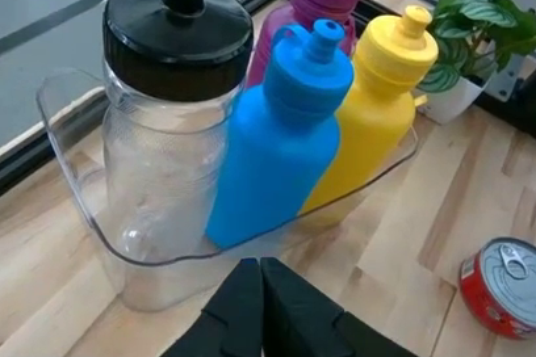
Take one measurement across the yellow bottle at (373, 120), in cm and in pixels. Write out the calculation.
Physical span ≈ 13.1 cm
Edges: (350, 190), (412, 6)
Span in pixels = √((412 − 350)² + (190 − 6)²) = 194 px
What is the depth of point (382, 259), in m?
0.386
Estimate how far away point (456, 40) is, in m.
0.430
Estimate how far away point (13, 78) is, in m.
1.531
